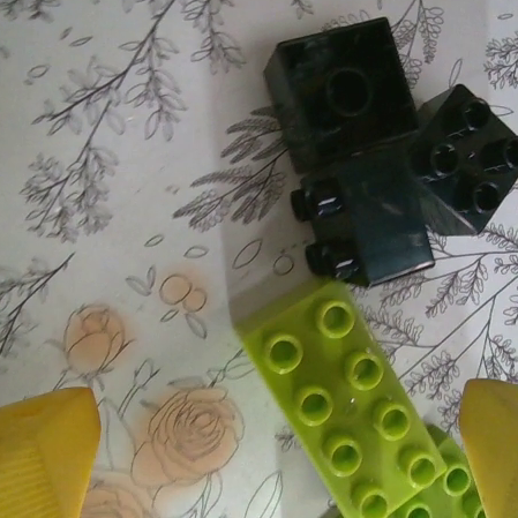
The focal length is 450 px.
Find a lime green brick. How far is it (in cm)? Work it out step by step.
Pixel: (347, 407)
Opposite edges: (295, 429), (394, 373)
Apparent size = sqrt((394 - 295)^2 + (429 - 373)^2) = 114 px
True size ≈ 3.1 cm
Distance from the camera = focal length * true size / apparent size = 450 * 3.1 / 114 = 12.2 cm
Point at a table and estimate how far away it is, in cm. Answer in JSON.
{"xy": [72, 137], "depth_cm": 12.3}
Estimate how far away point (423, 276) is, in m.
0.144
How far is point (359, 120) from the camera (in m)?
0.115
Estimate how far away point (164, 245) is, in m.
0.128
